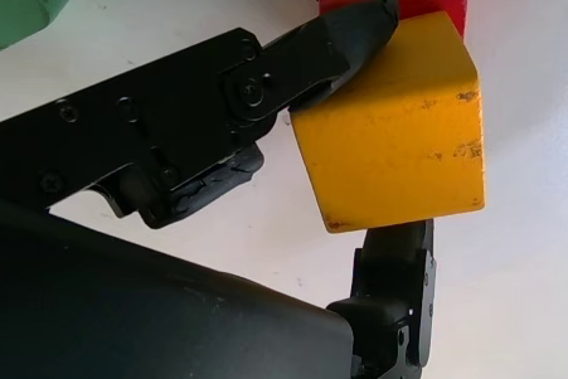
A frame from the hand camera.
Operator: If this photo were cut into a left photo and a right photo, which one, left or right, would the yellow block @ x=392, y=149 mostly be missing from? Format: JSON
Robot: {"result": "left"}
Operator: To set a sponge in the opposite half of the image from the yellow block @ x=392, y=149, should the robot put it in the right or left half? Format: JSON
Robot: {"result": "left"}
